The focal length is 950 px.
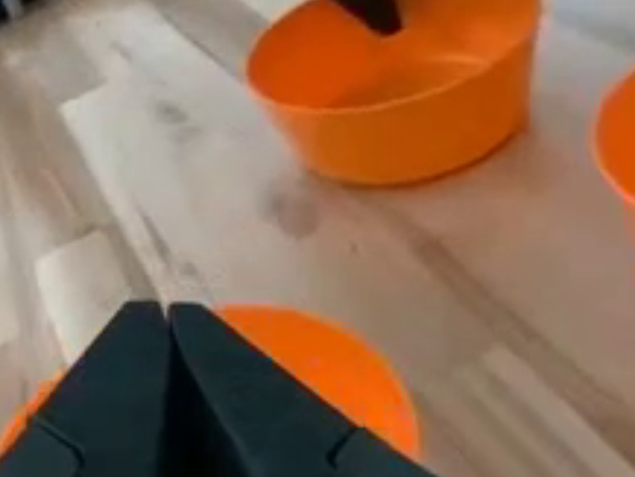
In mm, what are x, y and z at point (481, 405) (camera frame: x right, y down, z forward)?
(46, 49, 305)

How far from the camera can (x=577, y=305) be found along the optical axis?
12.88 inches

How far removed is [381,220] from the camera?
38.4 centimetres

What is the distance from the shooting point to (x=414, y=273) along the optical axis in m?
0.357

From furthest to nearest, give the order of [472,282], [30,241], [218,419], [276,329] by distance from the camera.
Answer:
[30,241]
[472,282]
[276,329]
[218,419]

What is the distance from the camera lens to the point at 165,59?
1.827 ft

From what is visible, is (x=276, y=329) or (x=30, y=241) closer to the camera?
(x=276, y=329)

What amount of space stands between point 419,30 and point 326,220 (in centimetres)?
12.0

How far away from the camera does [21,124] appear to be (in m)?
0.542

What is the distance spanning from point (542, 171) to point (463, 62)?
0.091m

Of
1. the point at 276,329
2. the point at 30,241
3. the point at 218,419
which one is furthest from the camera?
the point at 30,241

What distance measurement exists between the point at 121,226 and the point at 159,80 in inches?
5.45

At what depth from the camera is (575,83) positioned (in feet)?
1.395

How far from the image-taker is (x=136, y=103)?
1.715 ft

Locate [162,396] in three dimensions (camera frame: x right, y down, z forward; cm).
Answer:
(-1.3, 1.3, 8.0)

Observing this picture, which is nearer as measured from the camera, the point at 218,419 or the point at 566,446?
the point at 218,419

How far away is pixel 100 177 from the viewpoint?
0.468 m

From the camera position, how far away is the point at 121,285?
15.54 inches

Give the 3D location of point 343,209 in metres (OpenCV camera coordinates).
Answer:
(0.009, -0.012, 0.398)

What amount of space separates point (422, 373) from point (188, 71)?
275 millimetres

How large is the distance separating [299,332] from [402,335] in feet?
0.208

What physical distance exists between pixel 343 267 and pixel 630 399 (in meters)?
0.112
